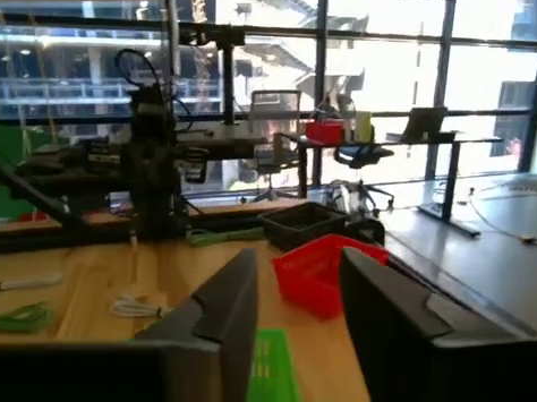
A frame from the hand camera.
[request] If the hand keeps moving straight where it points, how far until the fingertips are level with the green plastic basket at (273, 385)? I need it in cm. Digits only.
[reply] 17.5
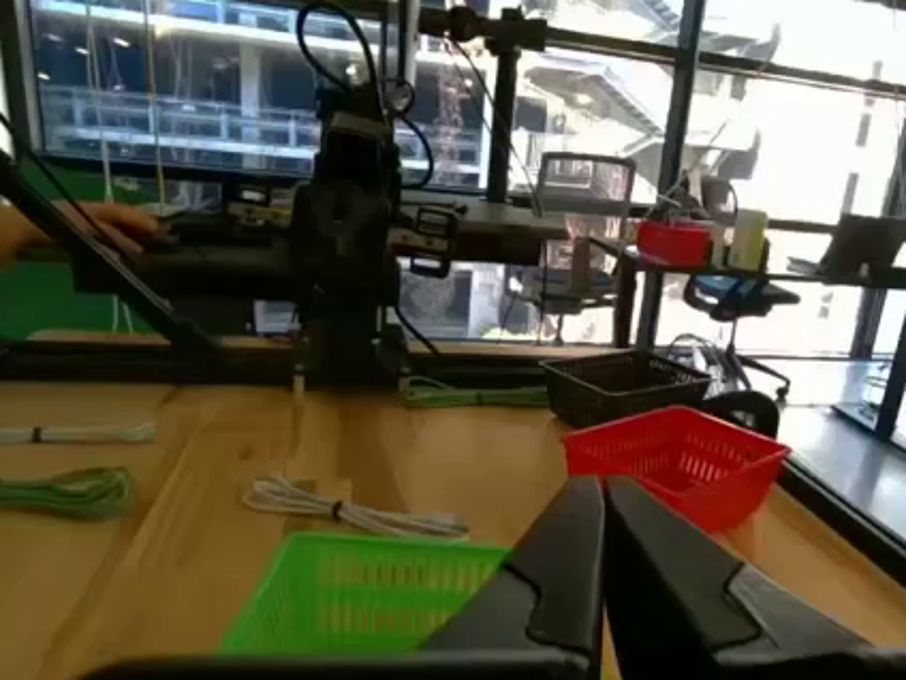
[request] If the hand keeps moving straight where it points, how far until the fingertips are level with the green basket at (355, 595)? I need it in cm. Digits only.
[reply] 20.3
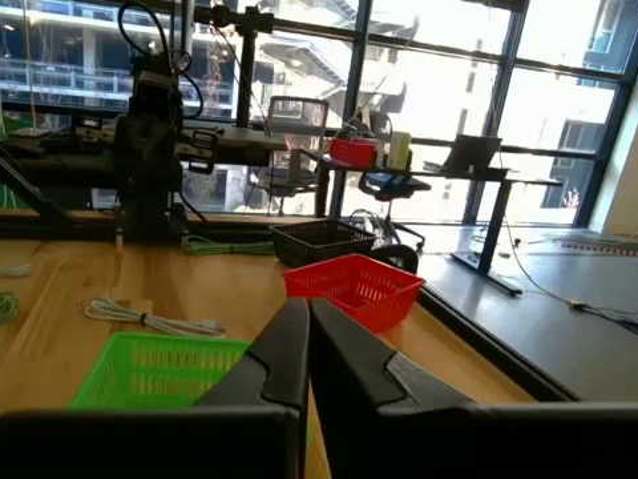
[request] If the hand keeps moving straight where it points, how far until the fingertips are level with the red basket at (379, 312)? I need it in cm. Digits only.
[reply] 32.2
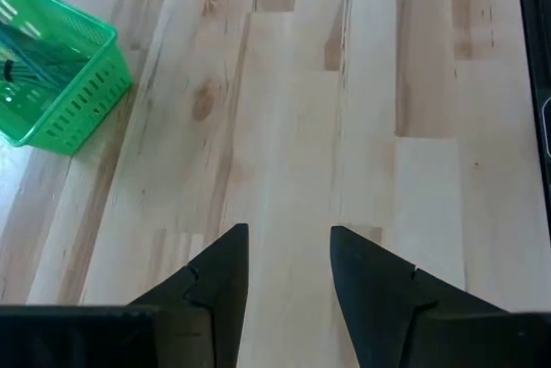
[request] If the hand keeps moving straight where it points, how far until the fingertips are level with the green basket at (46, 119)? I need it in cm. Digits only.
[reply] 13.8
